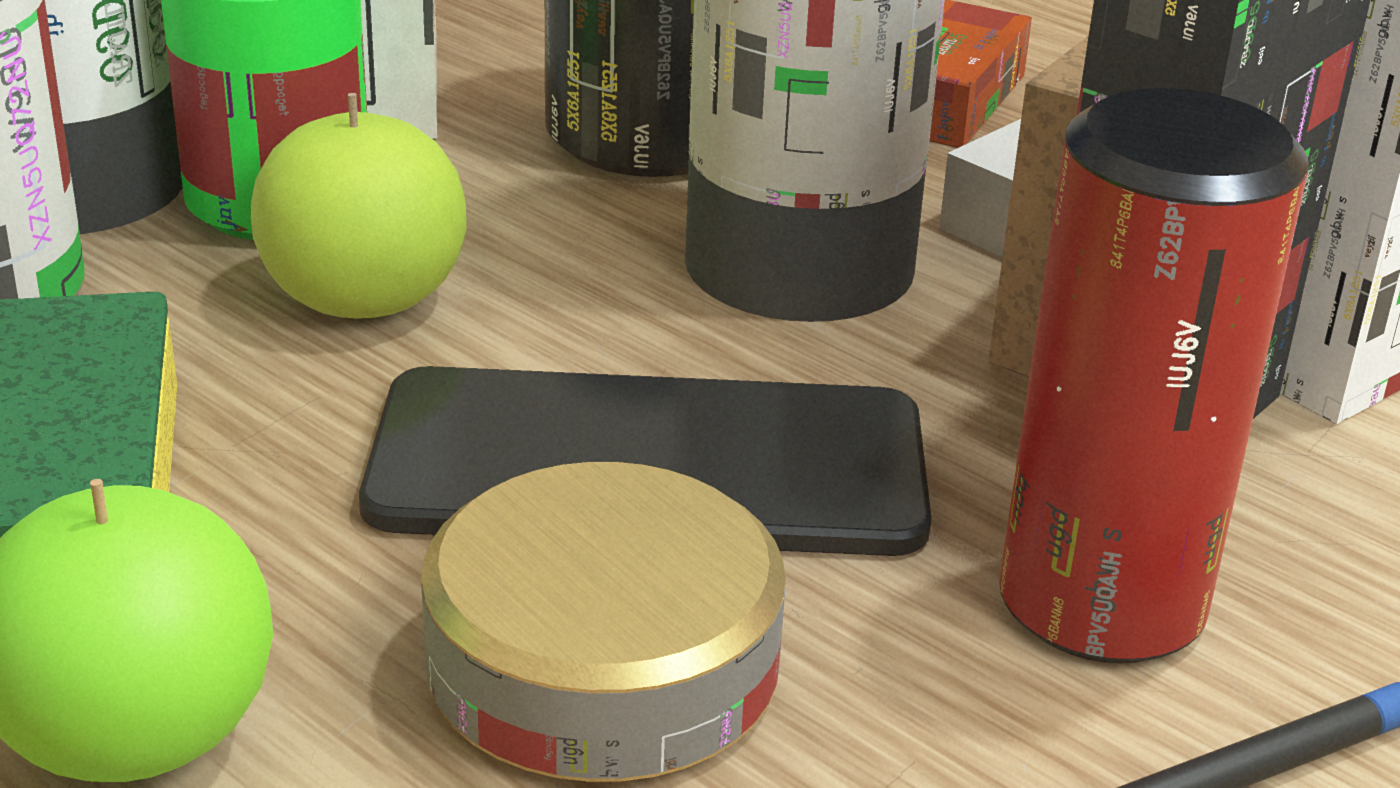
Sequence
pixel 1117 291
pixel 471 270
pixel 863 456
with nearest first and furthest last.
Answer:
pixel 1117 291
pixel 863 456
pixel 471 270

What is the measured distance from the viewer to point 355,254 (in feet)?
1.916

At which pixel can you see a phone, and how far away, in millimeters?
(704, 430), 560 millimeters

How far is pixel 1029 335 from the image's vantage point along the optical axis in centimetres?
59.8

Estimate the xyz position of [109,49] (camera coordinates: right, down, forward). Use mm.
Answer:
(-187, -109, 633)

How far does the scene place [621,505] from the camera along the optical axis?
0.483m

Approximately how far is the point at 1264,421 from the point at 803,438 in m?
0.141

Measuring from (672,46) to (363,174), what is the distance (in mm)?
140

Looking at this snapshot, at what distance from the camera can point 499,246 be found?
26.07 inches

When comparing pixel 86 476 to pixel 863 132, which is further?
pixel 863 132

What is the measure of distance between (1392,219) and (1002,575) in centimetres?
15.6

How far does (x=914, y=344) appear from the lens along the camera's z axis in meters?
0.619

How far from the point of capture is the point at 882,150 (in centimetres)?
60.2

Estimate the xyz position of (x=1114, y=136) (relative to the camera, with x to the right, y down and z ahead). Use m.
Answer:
(0.091, -0.056, 0.436)

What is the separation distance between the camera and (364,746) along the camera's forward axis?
1.507 ft

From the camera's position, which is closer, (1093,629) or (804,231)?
(1093,629)

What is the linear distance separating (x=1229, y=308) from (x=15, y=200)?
348mm

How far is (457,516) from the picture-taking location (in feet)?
1.563
